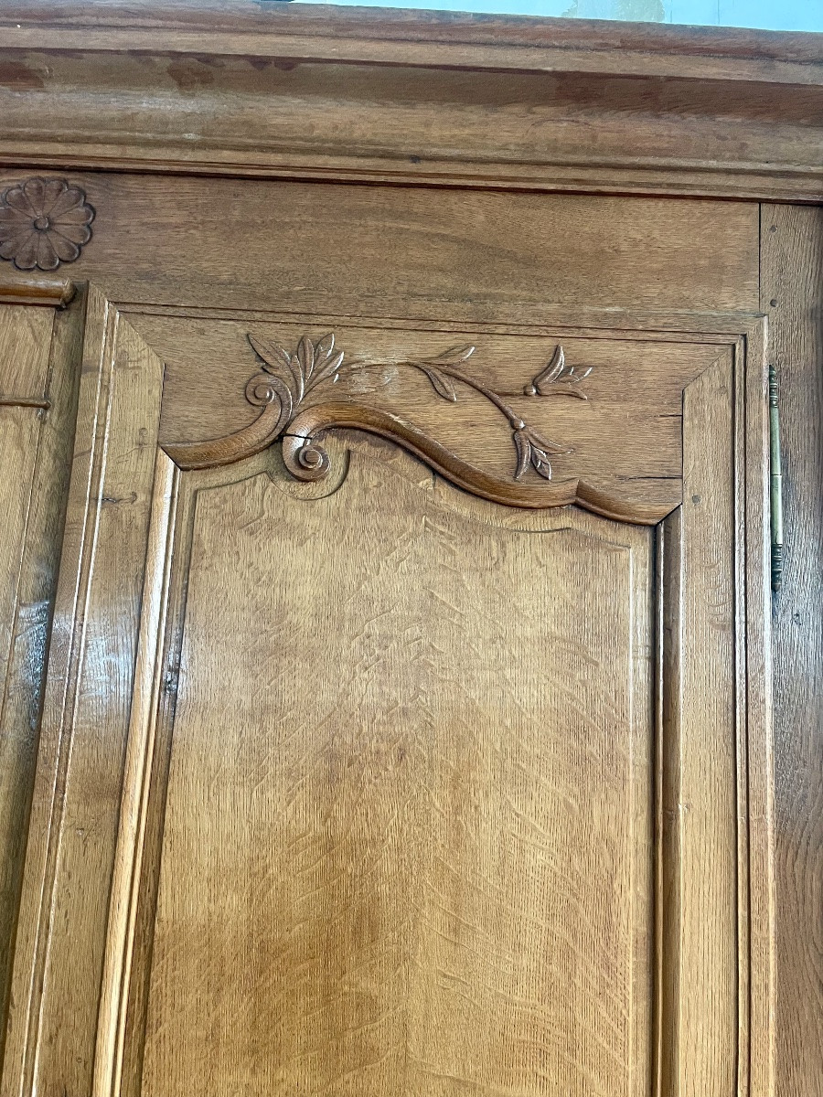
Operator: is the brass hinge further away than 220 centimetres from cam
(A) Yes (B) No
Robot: B
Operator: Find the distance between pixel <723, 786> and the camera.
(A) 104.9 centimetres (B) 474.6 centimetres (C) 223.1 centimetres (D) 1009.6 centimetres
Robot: A
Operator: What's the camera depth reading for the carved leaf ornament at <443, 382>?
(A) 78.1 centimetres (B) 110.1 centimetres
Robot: B
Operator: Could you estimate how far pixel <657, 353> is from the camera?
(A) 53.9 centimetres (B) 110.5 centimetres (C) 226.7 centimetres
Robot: B
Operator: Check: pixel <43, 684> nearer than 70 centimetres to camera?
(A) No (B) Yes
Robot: A
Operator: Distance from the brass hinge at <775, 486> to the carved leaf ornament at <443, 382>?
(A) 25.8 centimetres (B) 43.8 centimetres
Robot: A
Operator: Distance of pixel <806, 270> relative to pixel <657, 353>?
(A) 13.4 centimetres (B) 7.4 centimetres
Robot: A
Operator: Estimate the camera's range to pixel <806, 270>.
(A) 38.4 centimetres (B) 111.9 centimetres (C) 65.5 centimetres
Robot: B
